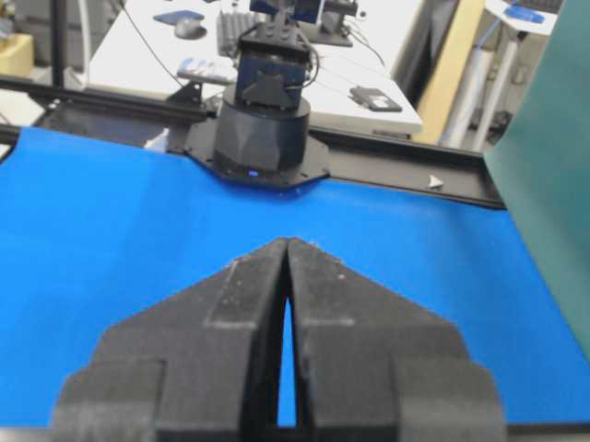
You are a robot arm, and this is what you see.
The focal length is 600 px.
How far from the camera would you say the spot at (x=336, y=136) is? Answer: 35.0 inches
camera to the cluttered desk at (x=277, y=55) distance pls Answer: 28.9 inches
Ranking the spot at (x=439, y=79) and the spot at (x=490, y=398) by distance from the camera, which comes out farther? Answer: the spot at (x=439, y=79)
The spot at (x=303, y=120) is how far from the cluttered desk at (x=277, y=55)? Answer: 3.3 inches
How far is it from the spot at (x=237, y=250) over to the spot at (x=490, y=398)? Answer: 22.6 inches
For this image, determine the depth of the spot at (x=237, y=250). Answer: 25.4 inches
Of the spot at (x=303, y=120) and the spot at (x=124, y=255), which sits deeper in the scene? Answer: the spot at (x=303, y=120)
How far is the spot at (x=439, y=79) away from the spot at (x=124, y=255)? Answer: 75.7 inches
